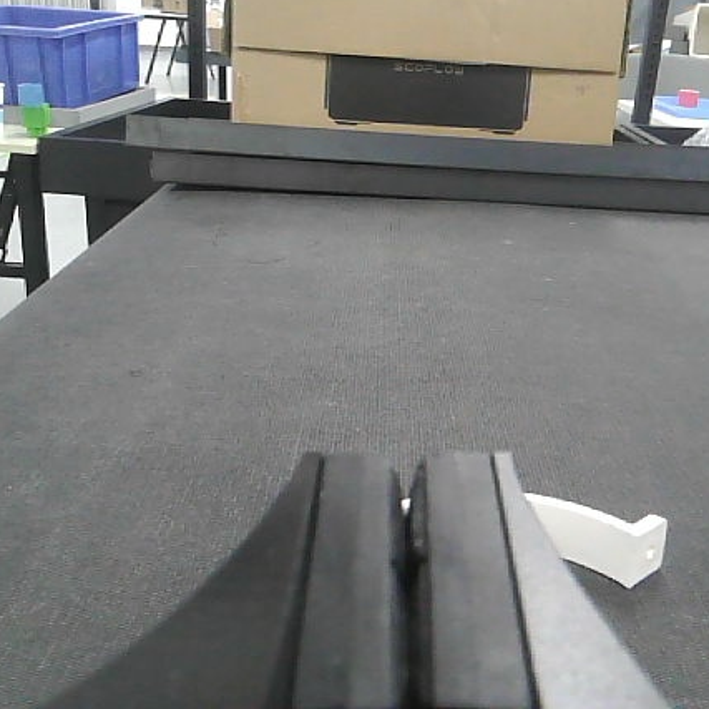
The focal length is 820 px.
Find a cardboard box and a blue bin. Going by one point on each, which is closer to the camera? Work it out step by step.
Cardboard box: pixel (427, 37), depth ≈ 95.2 cm
Blue bin: pixel (4, 52), depth ≈ 147.0 cm
Compare the depths: 95.2 < 147.0
Closer: cardboard box
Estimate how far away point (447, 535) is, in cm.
9.0
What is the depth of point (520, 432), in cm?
46.4
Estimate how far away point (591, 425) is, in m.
0.478
